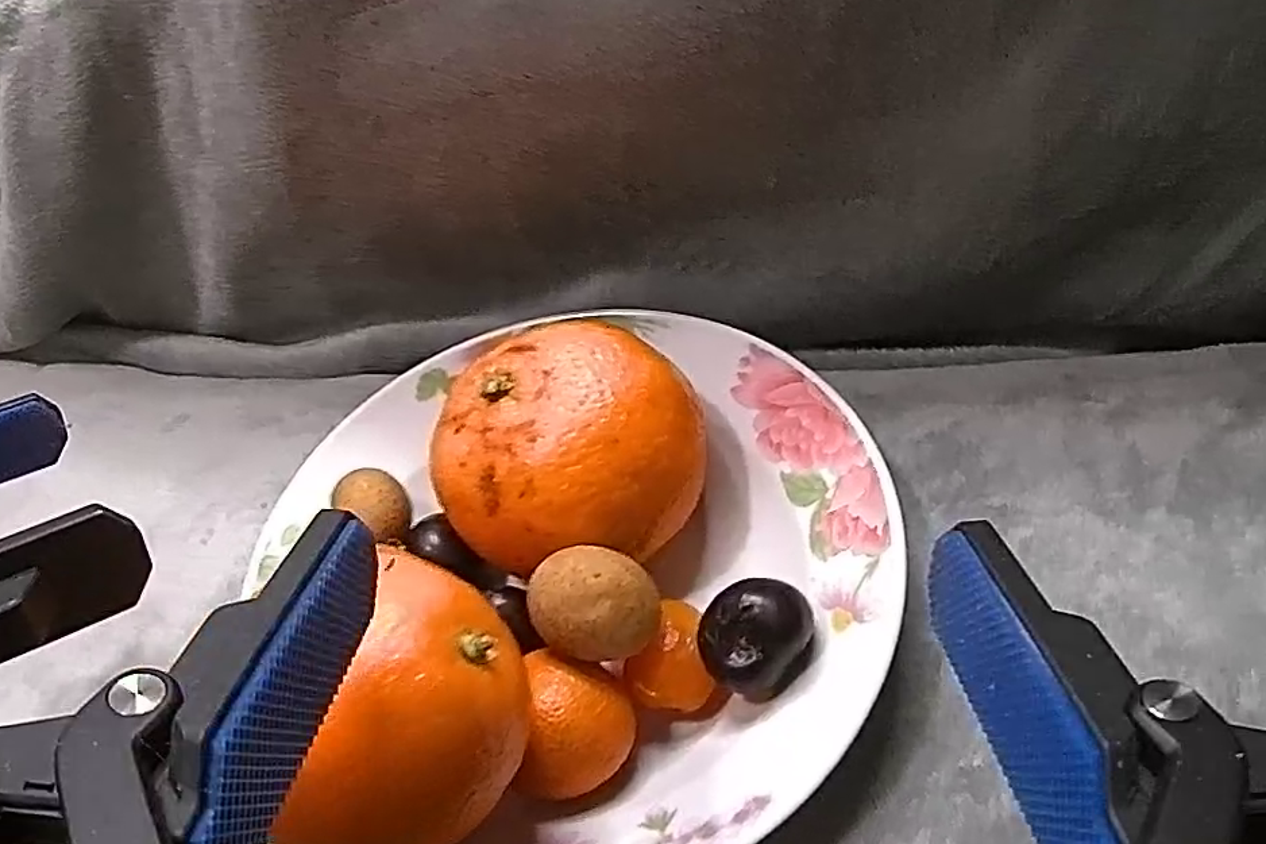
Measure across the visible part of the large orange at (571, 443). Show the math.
Real size: about 7.0 cm
Opposite edges: (430, 462), (703, 427)
Size in pixels = sqrt((703 - 430)^2 + (462 - 427)^2) = 275 px
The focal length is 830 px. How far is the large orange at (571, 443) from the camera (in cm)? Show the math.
Depth = focal length * real size / size in pixels = 830 * 7.0 / 275 = 21.1 cm
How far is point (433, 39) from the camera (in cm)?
22.1
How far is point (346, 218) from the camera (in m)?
0.270
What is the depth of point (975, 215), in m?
0.230
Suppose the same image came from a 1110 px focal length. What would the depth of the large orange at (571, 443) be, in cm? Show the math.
Depth = focal length * real size / size in pixels = 1110 * 7.0 / 275 = 28.3 cm
